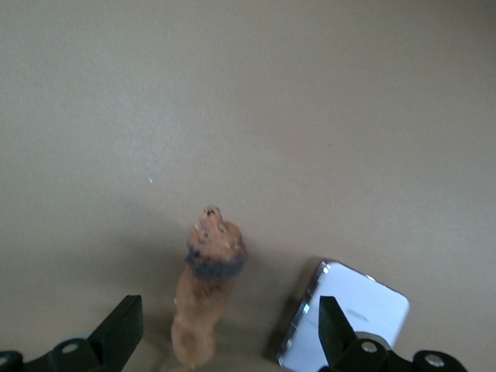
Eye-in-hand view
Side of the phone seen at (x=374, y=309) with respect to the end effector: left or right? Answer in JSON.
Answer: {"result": "right"}
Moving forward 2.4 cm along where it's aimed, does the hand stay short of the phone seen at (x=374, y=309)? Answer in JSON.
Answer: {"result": true}
